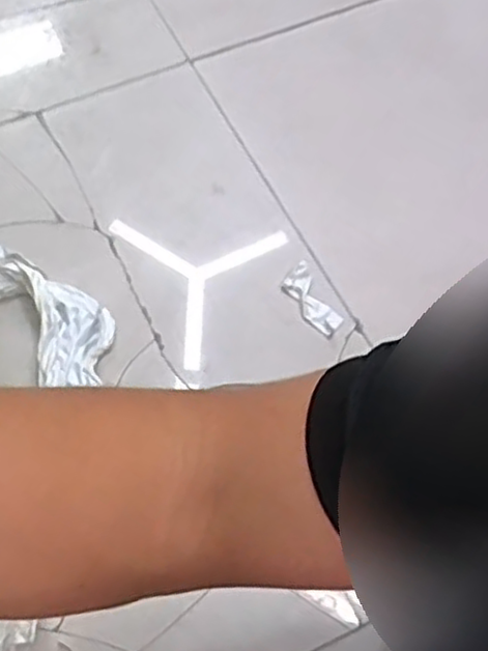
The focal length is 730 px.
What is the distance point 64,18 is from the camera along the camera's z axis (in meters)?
0.836

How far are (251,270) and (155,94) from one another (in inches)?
9.17

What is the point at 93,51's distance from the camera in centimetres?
84.4

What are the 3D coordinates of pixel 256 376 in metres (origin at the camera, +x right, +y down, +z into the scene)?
(0.008, 0.051, 0.692)

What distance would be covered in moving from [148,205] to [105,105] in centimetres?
12.6

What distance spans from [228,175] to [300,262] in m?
0.132

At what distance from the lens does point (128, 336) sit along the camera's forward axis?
0.686 meters

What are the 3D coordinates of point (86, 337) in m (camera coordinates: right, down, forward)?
(-0.145, 0.012, 0.656)

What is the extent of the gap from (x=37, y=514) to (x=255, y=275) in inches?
19.87

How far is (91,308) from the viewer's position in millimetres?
666

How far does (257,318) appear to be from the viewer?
27.89 inches

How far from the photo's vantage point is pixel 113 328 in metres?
0.682

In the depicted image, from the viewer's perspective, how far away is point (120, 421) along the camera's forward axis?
0.269m

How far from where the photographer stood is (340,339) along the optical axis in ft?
2.360

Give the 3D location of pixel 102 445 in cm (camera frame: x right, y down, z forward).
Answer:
(-5.2, 4.4, 25.7)

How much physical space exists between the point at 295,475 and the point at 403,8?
847 mm

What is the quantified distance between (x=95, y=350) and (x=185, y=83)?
1.107 ft

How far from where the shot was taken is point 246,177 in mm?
810
